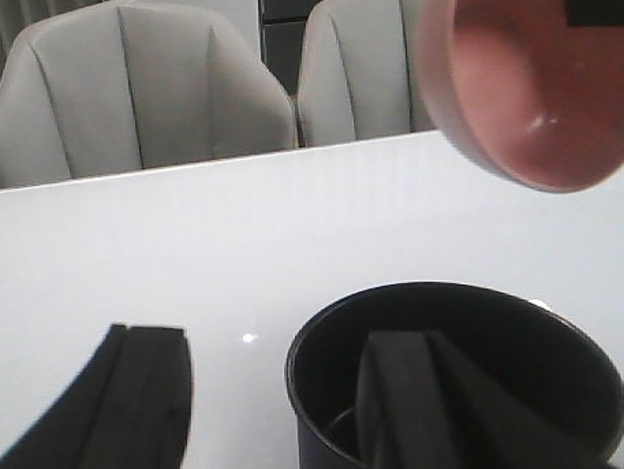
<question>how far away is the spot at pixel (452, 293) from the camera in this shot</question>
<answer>about 42.4 centimeters</answer>
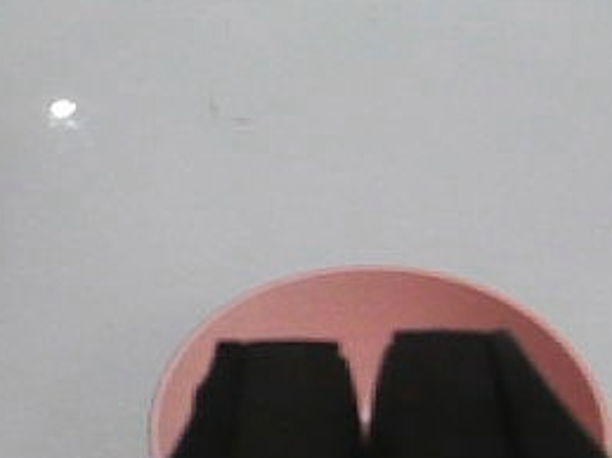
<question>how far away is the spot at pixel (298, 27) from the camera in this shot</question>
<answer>about 67.7 centimeters</answer>
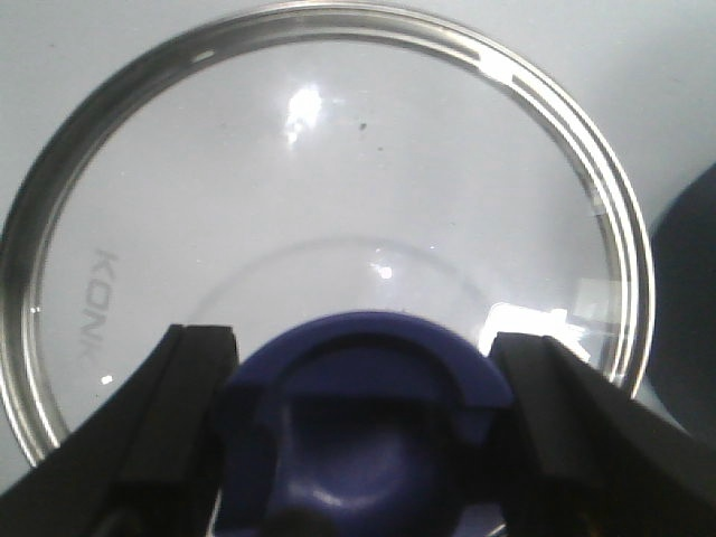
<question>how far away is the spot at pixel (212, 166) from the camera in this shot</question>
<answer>about 24.6 centimeters</answer>
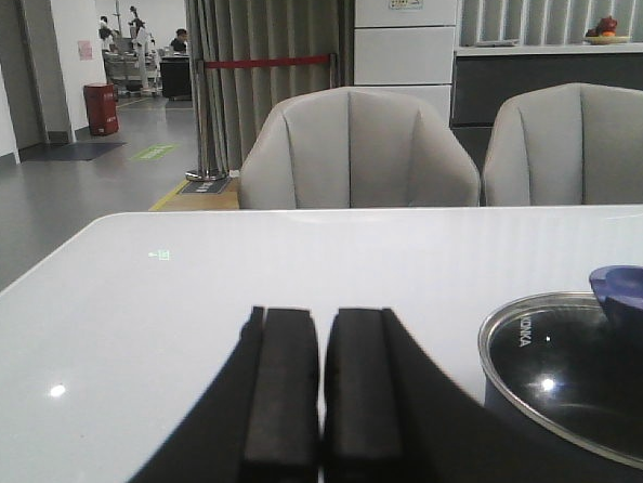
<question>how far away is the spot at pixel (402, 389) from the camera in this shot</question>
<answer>about 8.6 centimeters</answer>
